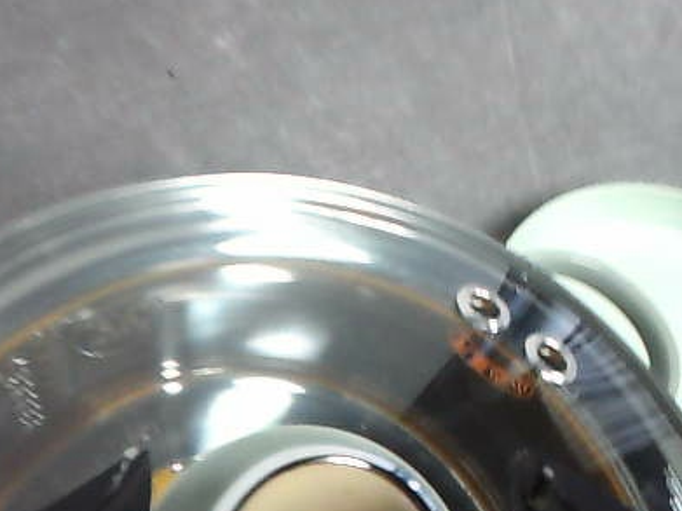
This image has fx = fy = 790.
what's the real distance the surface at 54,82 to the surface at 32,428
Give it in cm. Approx. 24.4cm
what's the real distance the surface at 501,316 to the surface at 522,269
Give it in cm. Approx. 2.0cm
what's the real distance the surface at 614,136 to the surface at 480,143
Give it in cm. Approx. 8.9cm
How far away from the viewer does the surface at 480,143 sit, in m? Approx. 0.461m
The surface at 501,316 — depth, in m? Approx. 0.239m
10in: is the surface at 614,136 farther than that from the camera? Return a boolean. True
